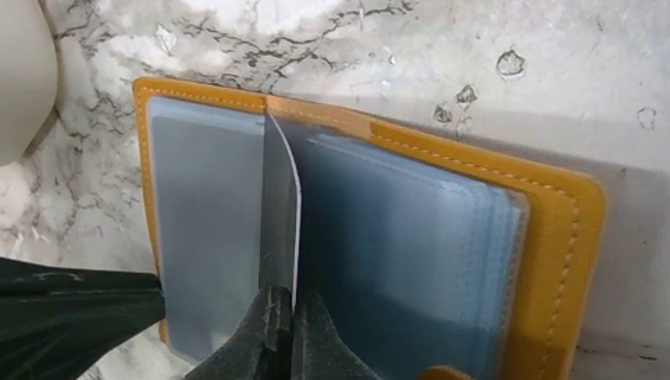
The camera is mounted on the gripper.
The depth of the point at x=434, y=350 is 13.4 cm.
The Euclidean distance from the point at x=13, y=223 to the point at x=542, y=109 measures 29.6 cm.
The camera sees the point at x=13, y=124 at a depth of 25.0 cm.
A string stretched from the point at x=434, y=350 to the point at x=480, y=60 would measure 6.4 cm.
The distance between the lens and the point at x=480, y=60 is 13.1 cm.
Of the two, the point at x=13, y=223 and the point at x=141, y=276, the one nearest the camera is the point at x=141, y=276.
